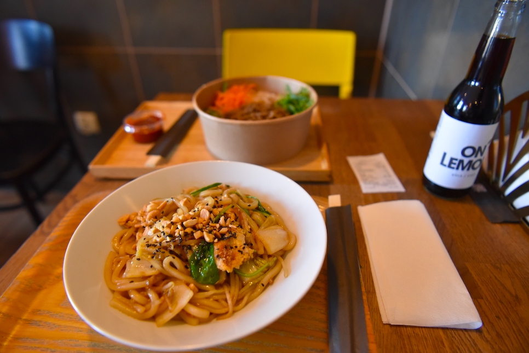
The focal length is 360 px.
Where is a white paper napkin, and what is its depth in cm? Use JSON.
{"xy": [414, 268], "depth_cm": 34.6}
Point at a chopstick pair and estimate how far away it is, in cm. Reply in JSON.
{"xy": [171, 138], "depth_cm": 53.2}
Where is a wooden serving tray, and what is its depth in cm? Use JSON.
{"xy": [196, 150], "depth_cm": 53.4}
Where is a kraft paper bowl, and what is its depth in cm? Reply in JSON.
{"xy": [254, 131], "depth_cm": 44.9}
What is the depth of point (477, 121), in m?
0.370
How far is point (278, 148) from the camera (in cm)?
47.7
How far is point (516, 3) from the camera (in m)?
0.334
